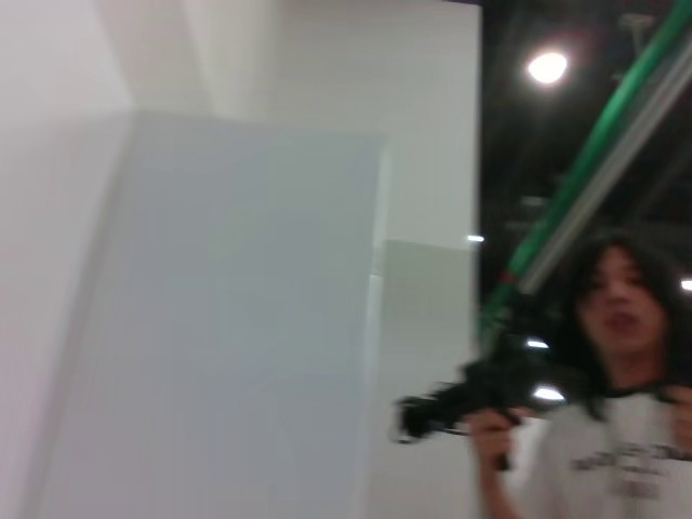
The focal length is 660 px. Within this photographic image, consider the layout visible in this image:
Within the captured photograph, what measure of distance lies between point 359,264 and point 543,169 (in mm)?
3374

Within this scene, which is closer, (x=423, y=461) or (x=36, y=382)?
(x=36, y=382)

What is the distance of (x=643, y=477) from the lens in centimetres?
91.7

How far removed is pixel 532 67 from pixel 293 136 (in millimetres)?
2739

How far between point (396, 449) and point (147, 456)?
2.800 feet

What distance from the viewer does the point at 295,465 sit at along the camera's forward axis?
2.476 ft

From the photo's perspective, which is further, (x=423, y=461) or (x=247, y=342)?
(x=423, y=461)

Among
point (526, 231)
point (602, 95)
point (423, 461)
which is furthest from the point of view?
point (526, 231)

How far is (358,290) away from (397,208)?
93.1cm

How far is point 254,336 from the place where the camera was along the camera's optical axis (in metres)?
0.805

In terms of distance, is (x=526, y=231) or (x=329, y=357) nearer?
(x=329, y=357)

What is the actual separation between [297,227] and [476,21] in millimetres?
1424

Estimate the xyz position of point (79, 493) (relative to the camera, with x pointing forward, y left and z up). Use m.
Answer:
(0.730, 0.284, -0.255)

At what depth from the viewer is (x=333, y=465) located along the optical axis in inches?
29.79

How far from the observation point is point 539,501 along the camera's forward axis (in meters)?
1.013

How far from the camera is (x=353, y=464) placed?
0.758 m

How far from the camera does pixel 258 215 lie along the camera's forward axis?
863mm

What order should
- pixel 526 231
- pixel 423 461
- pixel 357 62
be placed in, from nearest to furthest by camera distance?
pixel 423 461
pixel 357 62
pixel 526 231

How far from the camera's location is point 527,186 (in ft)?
13.420

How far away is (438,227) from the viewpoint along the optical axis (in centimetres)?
172.0

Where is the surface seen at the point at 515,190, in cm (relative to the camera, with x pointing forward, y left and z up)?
(414.7, -110.7, 44.5)

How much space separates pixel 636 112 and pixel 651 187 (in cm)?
105.4

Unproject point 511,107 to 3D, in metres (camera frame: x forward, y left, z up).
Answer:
(3.650, -0.954, 0.850)
